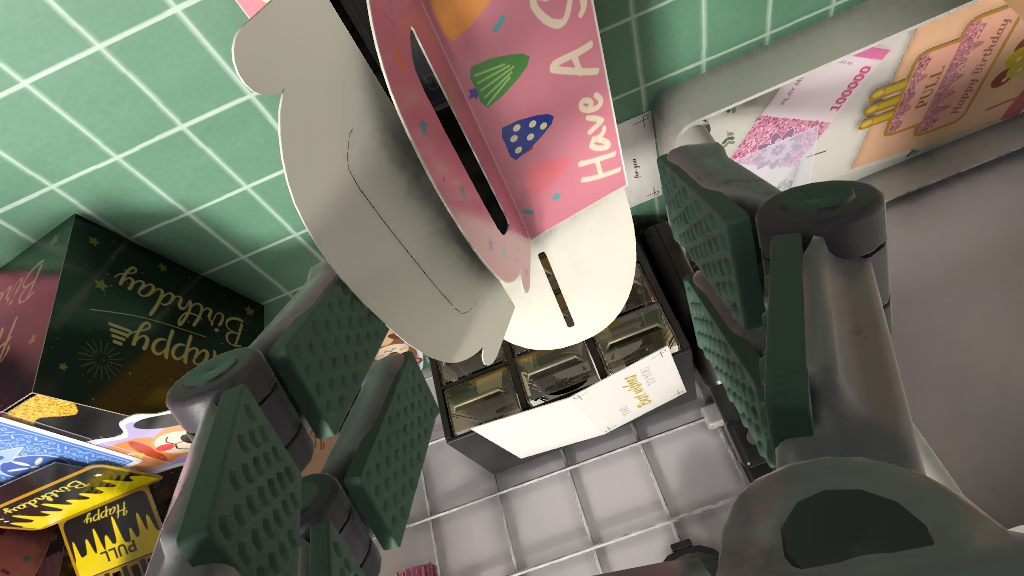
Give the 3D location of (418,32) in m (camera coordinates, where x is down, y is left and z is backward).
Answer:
(-0.057, 0.021, -0.128)

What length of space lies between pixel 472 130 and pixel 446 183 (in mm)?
28

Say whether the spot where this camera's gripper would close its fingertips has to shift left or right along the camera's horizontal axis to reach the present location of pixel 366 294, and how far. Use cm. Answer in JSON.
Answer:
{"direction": "left", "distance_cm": 3.8}

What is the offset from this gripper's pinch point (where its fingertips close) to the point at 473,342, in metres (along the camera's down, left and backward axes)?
(0.009, 0.017, -0.048)

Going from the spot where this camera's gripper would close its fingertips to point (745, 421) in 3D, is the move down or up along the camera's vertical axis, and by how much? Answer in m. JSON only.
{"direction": "down", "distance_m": 0.018}

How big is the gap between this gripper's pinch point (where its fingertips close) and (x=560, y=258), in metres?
0.098

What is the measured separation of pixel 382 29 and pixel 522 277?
10.0cm

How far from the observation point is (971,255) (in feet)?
1.148

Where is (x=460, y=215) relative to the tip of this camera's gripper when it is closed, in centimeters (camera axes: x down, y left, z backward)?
(-2.6, 1.8, -1.5)

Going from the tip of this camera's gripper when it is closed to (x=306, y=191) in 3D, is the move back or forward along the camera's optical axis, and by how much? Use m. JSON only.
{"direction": "back", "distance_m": 0.023}

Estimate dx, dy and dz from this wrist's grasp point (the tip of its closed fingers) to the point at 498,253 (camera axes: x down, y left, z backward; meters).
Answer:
(-0.019, 0.010, -0.043)

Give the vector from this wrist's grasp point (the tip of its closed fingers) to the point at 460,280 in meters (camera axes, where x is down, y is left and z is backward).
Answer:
(-0.010, 0.020, -0.033)

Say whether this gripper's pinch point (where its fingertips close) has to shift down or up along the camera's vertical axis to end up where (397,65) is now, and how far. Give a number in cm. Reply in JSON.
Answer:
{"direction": "up", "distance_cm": 5.4}

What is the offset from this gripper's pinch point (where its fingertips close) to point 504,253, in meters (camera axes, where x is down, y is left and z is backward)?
(-0.019, 0.008, -0.049)

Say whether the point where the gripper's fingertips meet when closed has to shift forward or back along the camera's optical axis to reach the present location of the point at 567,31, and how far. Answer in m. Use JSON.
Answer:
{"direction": "forward", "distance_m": 0.026}

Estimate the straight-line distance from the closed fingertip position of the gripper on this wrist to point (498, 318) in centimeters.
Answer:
6.1

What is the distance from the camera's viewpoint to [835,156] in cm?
35.9

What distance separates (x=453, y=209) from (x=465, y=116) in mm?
30

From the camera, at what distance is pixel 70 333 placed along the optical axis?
0.749 ft

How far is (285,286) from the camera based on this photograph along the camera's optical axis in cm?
33.1
